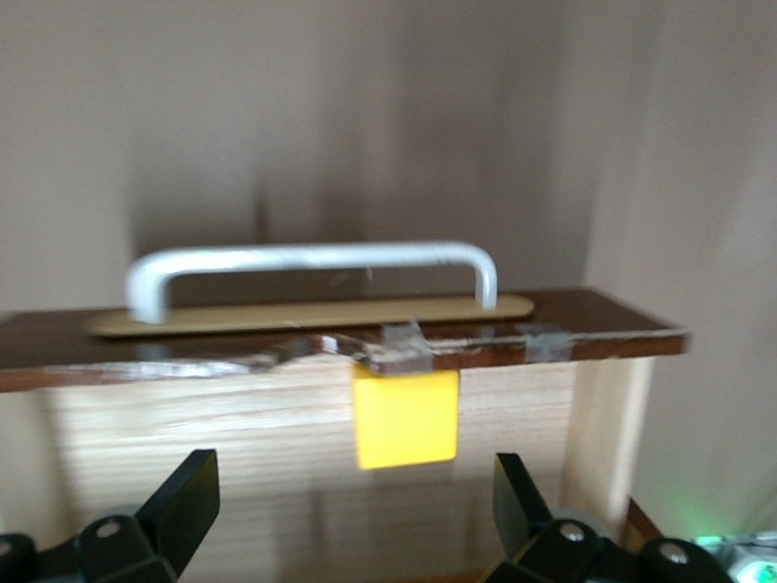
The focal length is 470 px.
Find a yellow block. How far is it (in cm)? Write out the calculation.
Location: (406, 415)
Edges: (355, 416), (457, 416)
Apparent size = 457 - 355 = 102 px
Real size ~ 5.3 cm
Distance from the camera = focal length * real size / apparent size = 470 * 5.3 / 102 = 24.4 cm
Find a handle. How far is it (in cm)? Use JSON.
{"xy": [149, 273], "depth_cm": 22.3}
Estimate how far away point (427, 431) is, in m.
0.243
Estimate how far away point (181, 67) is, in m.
0.313
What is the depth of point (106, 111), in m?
0.316
